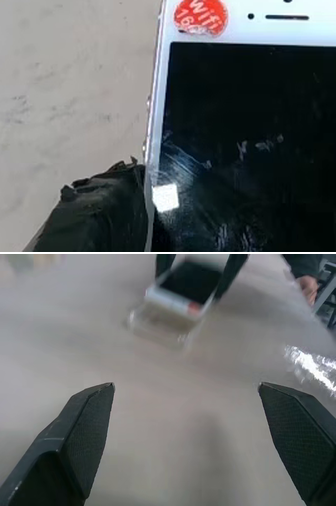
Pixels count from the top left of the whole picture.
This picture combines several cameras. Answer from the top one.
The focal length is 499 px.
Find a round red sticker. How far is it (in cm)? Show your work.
Pixel: (202, 13)
Opposite edges: (173, 15), (227, 15)
Size in pixels = 227 - 173 = 54 px
True size ≈ 1.1 cm
Depth = focal length * true size / size in pixels = 499 * 1.1 / 54 = 10.2 cm
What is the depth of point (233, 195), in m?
0.10
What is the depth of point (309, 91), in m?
0.10
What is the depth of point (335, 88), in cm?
10.0
